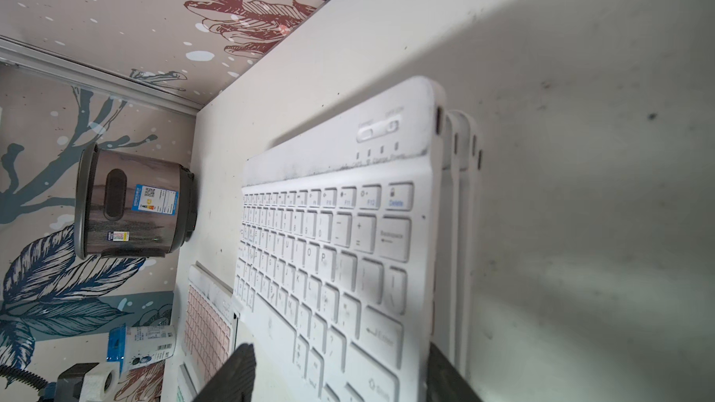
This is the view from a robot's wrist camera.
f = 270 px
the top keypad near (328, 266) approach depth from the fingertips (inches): 1.7
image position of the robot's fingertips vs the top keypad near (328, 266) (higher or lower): lower
